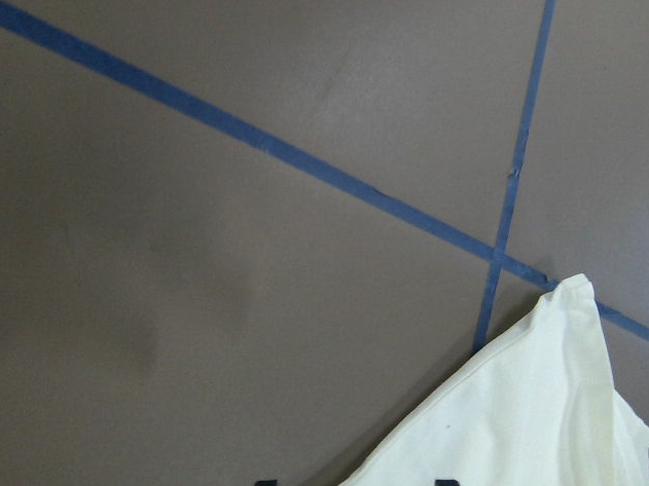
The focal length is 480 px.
1. Tell me the distance from the camera to the surface at (409, 465). Reply in plain English.
Relative to the camera, the surface at (409, 465) sits at a depth of 25.9 cm.
2. Tell me the distance from the camera to the surface at (298, 237). Reply in plain English.
Relative to the camera, the surface at (298, 237) sits at a depth of 23.8 cm.
3. Tell me the distance from the camera to the surface at (374, 274). Reply in plain English.
Relative to the camera, the surface at (374, 274) sits at a depth of 25.9 cm.
4. Tell me the distance from the camera to the surface at (94, 140). Reply in plain English.
Relative to the camera, the surface at (94, 140) sits at a depth of 19.6 cm.
5. Tell me the distance from the camera to the surface at (364, 395). Reply in plain English.
Relative to the camera, the surface at (364, 395) sits at a depth of 25.3 cm.
